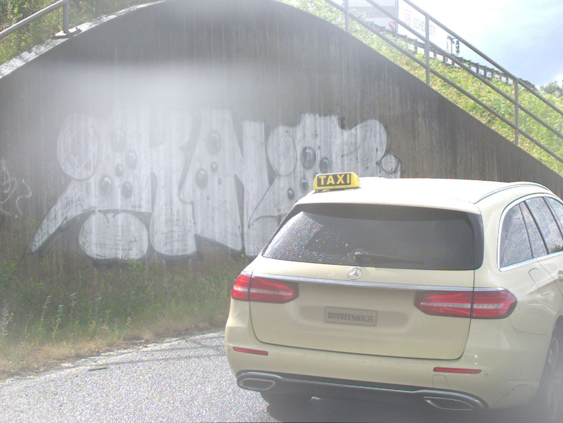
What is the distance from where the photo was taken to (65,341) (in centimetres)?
1049

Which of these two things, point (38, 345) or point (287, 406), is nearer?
point (287, 406)

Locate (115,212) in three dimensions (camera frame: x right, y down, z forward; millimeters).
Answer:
(-1852, 12, 13443)

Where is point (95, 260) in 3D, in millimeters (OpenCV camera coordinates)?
(-1960, 513, 12715)

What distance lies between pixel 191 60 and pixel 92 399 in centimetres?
714

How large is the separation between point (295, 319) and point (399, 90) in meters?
11.6

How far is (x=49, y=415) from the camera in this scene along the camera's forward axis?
7617 millimetres

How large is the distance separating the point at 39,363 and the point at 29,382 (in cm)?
60

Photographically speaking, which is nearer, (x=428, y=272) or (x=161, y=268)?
(x=428, y=272)

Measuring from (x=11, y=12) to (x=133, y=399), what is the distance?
7.35 meters

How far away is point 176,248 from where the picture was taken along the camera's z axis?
14.3m

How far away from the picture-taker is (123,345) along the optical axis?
10143 mm

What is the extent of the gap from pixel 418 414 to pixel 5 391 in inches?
132

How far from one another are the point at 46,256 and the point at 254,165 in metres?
3.80

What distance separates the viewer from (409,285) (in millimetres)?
6288

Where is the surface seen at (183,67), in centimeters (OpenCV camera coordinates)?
(-117, -171, 1443)

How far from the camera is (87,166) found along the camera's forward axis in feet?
42.8

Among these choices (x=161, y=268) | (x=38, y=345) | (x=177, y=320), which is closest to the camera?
(x=38, y=345)

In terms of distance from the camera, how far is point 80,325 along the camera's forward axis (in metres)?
11.6

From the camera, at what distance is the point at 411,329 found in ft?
20.7

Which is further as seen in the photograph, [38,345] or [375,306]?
[38,345]

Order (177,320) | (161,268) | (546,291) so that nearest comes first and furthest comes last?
(546,291)
(177,320)
(161,268)

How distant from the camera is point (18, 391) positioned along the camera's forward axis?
8.25 metres
